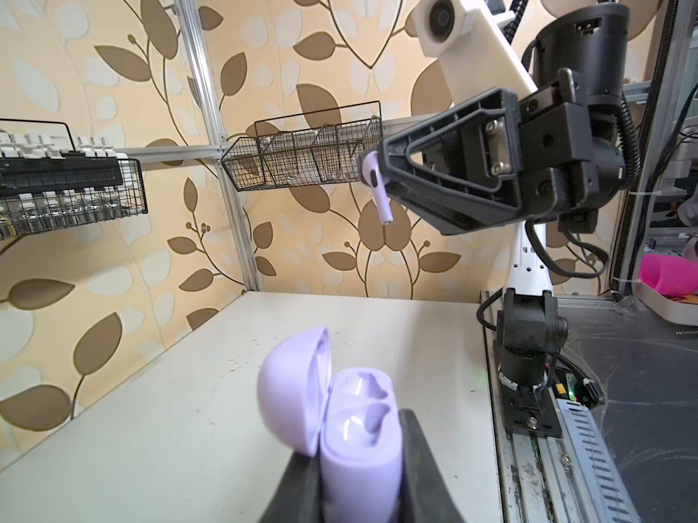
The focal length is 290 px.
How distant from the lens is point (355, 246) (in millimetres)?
853

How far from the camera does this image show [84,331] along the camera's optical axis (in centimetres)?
59.2

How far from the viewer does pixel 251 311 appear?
83.4 centimetres

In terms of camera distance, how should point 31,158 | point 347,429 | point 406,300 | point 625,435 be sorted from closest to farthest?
point 347,429 < point 625,435 < point 31,158 < point 406,300

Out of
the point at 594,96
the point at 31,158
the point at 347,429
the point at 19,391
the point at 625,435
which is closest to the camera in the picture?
the point at 347,429

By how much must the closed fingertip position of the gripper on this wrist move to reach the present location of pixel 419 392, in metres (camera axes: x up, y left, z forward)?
(-0.155, -0.116, 0.390)

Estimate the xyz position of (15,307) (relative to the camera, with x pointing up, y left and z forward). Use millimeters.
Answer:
(-71, 547, 507)

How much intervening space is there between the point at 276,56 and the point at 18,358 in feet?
2.54

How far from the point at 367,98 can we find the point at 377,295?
49.8cm

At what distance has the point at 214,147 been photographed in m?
0.85

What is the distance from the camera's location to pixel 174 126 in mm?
765

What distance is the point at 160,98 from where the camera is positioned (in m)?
0.73

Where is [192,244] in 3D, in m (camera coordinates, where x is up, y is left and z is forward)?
(0.044, 0.426, 0.819)

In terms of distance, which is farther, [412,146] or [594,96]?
[594,96]

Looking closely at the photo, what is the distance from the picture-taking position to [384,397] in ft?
0.26

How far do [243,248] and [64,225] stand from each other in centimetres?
54.1

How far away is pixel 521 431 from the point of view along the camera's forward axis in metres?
0.39

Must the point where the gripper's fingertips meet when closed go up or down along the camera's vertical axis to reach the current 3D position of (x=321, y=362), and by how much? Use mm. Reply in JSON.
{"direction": "up", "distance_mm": 25}

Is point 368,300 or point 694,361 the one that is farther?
point 368,300

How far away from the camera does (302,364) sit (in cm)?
7.3

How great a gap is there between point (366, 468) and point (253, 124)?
2.970ft

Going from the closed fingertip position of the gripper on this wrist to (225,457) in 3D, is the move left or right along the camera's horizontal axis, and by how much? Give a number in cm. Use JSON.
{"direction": "left", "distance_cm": 18.1}

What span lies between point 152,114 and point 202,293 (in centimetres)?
43.4

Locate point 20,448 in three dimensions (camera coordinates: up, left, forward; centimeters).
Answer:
(-29.0, 54.3, 50.9)

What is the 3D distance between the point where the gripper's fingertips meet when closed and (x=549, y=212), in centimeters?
13.4

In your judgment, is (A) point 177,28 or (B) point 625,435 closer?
(B) point 625,435

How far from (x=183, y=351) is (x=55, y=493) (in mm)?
299
